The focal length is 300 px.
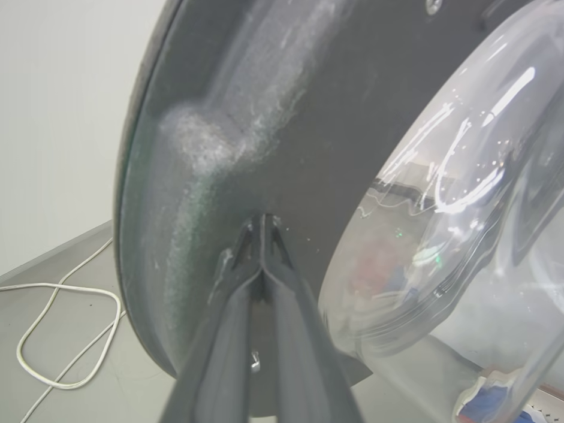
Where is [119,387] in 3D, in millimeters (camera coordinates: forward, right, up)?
(560, -314, -342)

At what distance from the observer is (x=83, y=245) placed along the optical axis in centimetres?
87.1

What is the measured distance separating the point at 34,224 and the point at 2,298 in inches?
7.99

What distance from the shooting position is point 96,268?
798 mm

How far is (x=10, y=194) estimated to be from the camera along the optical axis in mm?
651

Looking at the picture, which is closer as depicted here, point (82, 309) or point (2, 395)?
point (2, 395)

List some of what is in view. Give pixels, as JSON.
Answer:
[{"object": "white cable", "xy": [68, 320]}, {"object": "wall", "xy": [2, 117]}]

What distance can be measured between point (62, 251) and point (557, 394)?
116.1 centimetres

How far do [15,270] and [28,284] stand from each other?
52 mm

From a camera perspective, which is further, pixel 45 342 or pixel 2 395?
pixel 45 342

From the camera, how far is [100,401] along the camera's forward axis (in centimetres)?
53.9

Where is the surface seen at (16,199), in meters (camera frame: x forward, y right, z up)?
(0.670, -0.633, 0.029)

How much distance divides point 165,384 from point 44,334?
1.049ft

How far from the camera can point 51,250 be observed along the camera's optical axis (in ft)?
2.605

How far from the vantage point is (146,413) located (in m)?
0.528

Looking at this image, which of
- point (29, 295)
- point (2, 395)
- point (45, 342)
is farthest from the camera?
point (29, 295)

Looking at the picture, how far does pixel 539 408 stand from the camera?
46.2 centimetres

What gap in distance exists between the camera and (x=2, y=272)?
2.382 feet
